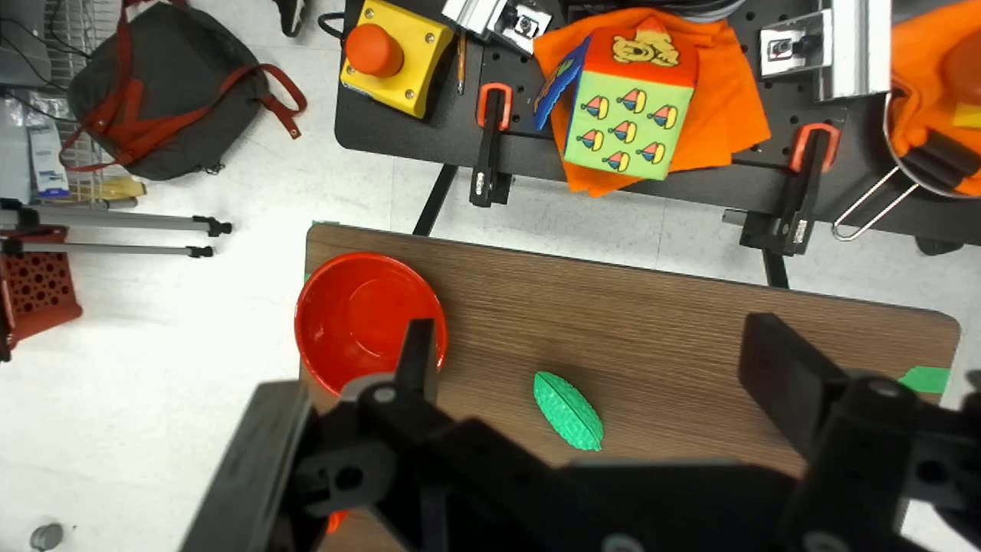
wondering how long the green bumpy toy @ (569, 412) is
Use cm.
Around 9.9 cm long.
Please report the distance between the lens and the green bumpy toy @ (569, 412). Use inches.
Depth: 21.5 in.
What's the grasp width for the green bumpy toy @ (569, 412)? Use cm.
Best guess: 4.4 cm.
